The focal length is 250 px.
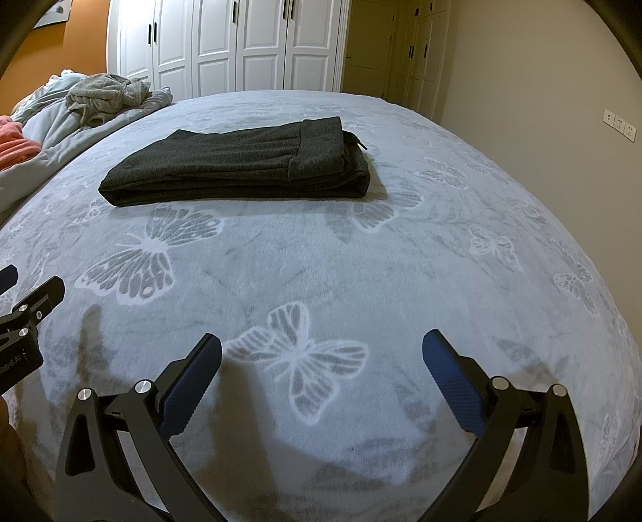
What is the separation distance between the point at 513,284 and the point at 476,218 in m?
0.103

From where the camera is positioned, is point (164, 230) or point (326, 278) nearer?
point (326, 278)

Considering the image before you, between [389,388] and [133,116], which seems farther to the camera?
[133,116]

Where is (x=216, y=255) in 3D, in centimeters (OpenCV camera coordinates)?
(-7.5, -0.5, 16.7)

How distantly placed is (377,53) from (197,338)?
436.1 centimetres

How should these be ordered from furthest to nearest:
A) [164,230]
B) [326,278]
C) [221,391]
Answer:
1. [164,230]
2. [326,278]
3. [221,391]

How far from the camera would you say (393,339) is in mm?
129

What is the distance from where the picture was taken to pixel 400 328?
135mm

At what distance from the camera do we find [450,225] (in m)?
0.222

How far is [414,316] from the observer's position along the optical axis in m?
0.142

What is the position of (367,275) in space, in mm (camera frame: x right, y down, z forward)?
(31, 9, 164)

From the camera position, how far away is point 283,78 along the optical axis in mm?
1618

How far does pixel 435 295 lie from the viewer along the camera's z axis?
15.4 cm

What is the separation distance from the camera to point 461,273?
173 mm

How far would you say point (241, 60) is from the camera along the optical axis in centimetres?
145.6

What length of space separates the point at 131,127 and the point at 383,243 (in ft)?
3.440

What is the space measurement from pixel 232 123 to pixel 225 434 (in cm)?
60.0
